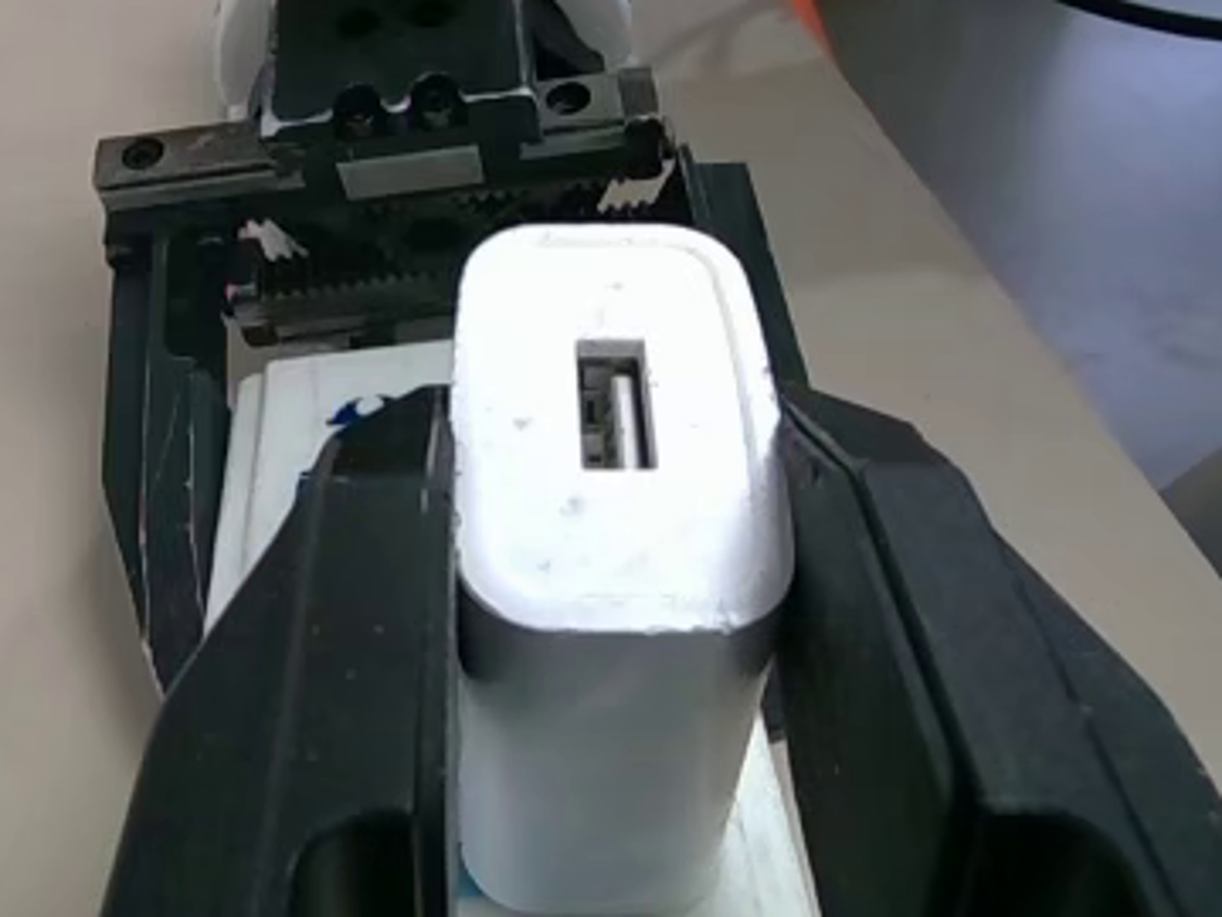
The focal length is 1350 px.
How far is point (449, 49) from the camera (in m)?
0.169
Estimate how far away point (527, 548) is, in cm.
8.9
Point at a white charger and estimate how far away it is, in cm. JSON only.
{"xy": [616, 548], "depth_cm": 8.9}
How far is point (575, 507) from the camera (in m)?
0.091
